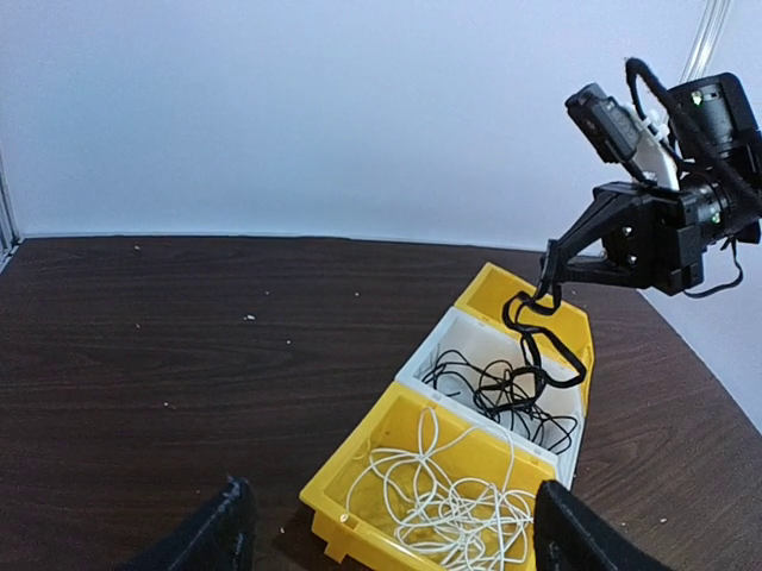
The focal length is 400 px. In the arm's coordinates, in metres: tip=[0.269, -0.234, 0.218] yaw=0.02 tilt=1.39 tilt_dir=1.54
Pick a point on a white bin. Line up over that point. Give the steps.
White bin: at (411, 363)
Spot straight below the gripper: below the picture
Error right in the picture ≈ 0.045 m
Error up in the picture ≈ 0.183 m
Picture right, in the arm's axes = (cos(yaw), sin(yaw)) = (cos(0.02), sin(0.02)) = (1.000, 0.020)
Picture up, in the arm's axes = (-sin(yaw), cos(yaw)) = (-0.020, 1.000)
Move = error right × picture right + error up × picture up = 0.045 × (1.000, 0.020) + 0.183 × (-0.020, 1.000) = (0.041, 0.184) m
New position = tip + move = (0.269, -0.234) + (0.041, 0.184) = (0.310, -0.050) m
Distance to move = √(0.041² + 0.184²) = 0.189 m
Lined up to begin with (within 0.02 m)? 0.189 ≥ 0.02, so no
